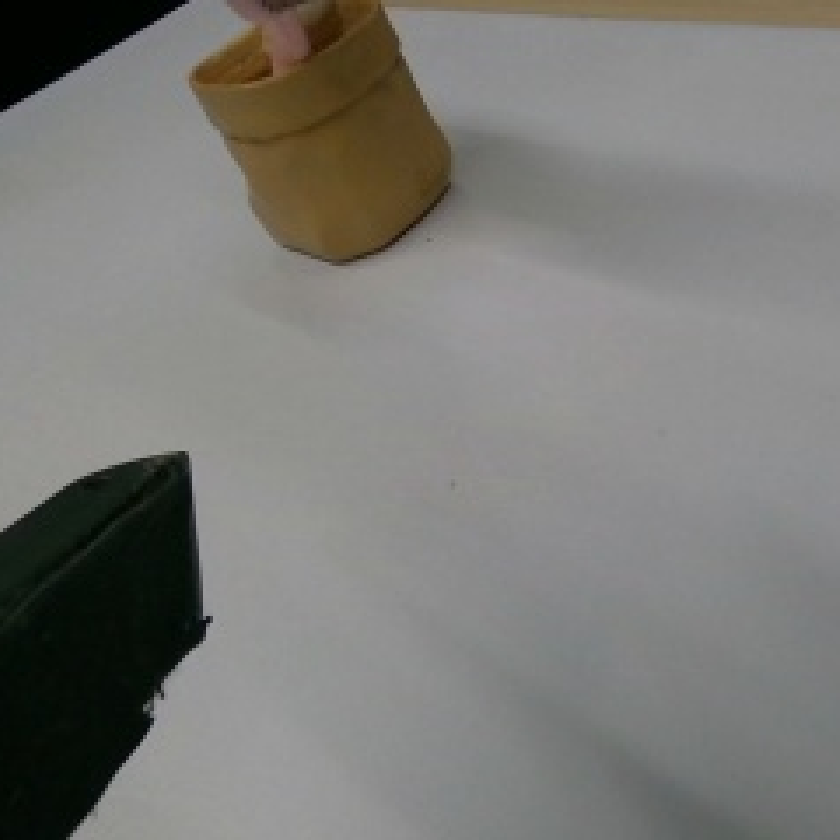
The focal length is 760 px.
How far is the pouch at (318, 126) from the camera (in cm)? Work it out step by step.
Physical span ≈ 7.4 cm
Edges: (240, 167), (414, 77)
Span in the image = √((414 - 240)² + (167 - 77)²) = 196 px
Depth = focal length × physical span / span in the image = 760 × 7.4 / 196 = 28.7 cm
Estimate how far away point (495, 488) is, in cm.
21.5
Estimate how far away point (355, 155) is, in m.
0.28
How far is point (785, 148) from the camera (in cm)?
28.8
